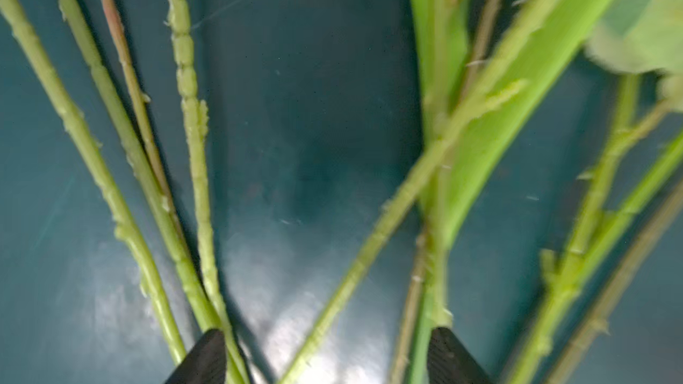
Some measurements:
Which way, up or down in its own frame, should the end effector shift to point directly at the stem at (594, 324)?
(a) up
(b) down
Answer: b
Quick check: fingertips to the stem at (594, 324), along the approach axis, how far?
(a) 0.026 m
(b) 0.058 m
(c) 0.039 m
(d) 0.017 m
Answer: c
